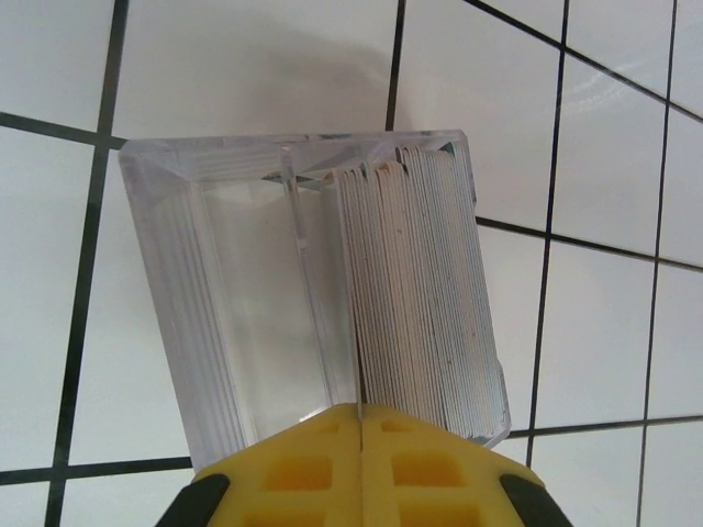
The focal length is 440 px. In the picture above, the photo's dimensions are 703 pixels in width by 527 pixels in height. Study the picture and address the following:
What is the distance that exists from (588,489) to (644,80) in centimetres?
24.2

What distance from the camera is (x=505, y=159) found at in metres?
0.207

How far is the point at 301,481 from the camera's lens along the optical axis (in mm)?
72

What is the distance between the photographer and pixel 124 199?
0.441ft

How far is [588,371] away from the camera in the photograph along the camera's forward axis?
238mm

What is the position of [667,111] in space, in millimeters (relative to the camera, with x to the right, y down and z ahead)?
(199, -99, 271)

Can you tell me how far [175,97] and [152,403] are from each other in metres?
0.099

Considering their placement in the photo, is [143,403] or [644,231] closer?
[143,403]

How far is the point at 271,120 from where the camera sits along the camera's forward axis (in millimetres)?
155

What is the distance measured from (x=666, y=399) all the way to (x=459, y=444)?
0.914 feet

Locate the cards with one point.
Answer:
(422,296)

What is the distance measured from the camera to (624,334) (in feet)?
0.829

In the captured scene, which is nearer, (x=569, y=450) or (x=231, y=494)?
(x=231, y=494)

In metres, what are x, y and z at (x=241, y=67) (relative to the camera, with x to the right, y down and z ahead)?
(-0.038, -0.070, 0.150)

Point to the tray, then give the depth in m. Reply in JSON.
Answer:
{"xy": [220, 286], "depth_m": 0.143}

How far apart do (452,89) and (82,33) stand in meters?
0.141

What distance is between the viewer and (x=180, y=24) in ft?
0.462

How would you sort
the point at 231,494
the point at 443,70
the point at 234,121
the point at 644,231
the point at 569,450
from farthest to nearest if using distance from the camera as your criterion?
the point at 644,231 > the point at 569,450 > the point at 443,70 > the point at 234,121 > the point at 231,494

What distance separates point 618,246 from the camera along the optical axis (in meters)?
0.249
